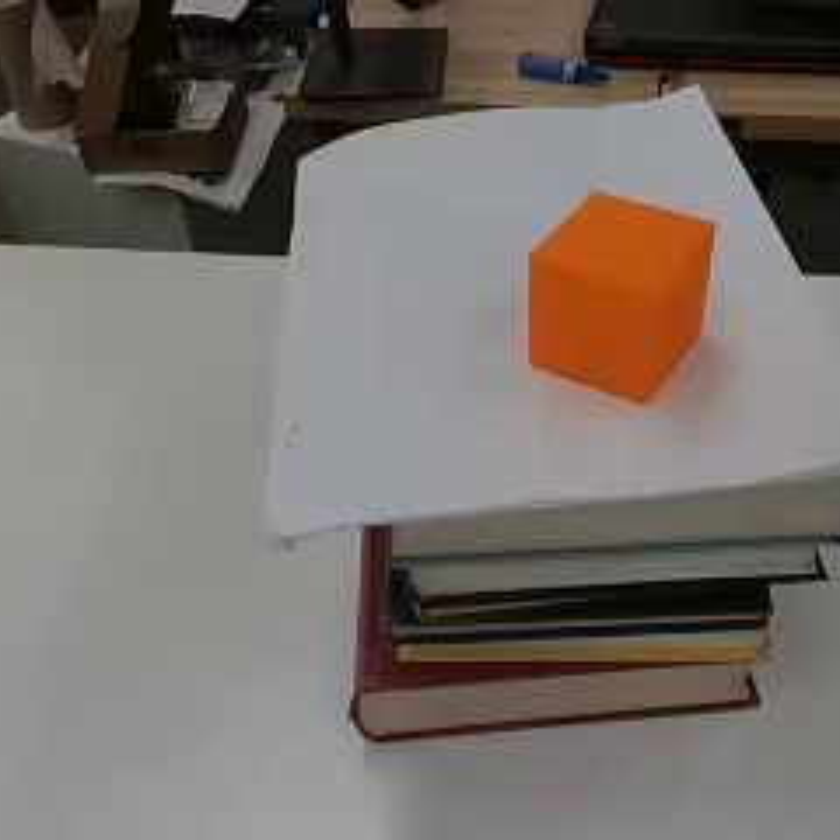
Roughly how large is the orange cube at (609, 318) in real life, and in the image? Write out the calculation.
Actual size ≈ 6.8 cm
Opposite edges: (593, 385), (638, 205)
Size in the image = √((638 − 593)² + (385 − 205)²) = 186 px
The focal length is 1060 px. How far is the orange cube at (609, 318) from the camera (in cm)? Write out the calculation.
Distance = focal length × actual size ÷ size in the image = 1060 × 6.8 ÷ 186 = 38.8 cm
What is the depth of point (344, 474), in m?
0.375
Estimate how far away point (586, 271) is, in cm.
36.3
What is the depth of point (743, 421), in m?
0.377
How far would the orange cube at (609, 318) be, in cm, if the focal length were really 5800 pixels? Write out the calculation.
Distance = focal length × actual size ÷ size in the image = 5800 × 6.8 ÷ 186 = 212.0 cm
